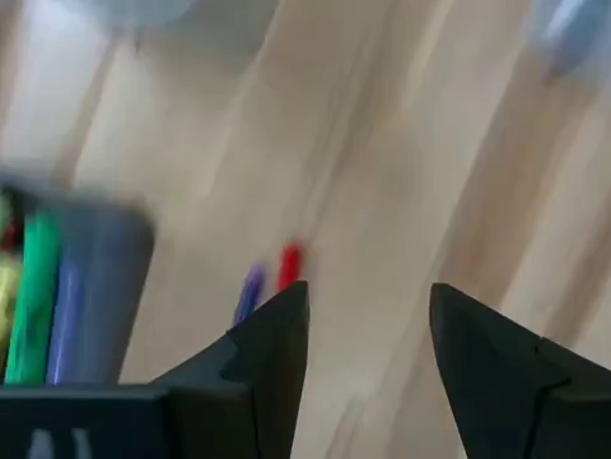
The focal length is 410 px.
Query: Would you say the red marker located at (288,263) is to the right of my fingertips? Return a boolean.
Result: false
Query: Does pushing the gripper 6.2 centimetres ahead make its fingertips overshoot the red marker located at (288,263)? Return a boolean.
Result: false
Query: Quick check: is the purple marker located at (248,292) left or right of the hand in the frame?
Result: left
